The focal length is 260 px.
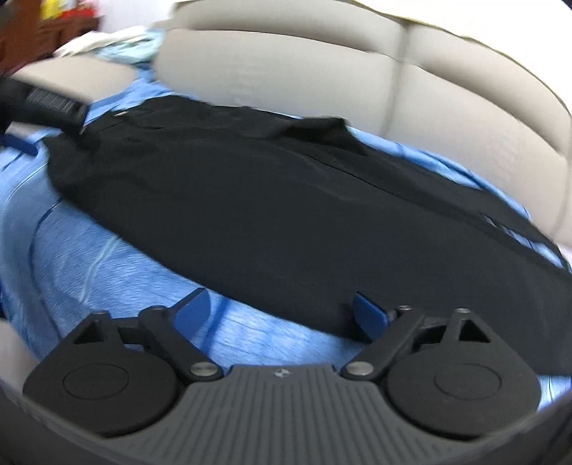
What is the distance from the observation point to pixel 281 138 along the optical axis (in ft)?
0.934

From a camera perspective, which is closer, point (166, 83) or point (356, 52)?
point (356, 52)

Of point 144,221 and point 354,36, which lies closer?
point 144,221

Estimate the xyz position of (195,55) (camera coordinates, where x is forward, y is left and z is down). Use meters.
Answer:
(0.592, 0.245, -0.466)

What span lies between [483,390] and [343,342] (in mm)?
104

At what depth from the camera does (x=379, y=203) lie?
22.7 centimetres

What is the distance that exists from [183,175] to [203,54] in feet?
1.875

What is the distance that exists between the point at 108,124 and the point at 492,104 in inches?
30.90

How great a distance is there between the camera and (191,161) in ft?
0.754

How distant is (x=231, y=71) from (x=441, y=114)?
0.513 m

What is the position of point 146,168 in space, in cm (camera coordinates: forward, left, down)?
(21.6, 12.6, -5.4)

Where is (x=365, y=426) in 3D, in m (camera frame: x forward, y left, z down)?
(0.038, -0.015, 0.037)

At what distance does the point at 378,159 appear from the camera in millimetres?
281

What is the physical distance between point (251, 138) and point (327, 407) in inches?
10.77

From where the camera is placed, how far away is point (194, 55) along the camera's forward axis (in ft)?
1.943

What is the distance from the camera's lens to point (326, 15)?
1.690 ft

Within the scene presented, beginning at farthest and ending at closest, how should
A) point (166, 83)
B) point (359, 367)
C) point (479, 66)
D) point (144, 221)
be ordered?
1. point (166, 83)
2. point (479, 66)
3. point (144, 221)
4. point (359, 367)

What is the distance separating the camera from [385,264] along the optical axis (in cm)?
17.7

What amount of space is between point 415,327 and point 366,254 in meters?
0.109

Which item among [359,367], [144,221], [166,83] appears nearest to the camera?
[359,367]

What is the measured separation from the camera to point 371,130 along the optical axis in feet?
1.842

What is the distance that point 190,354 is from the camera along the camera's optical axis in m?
0.062
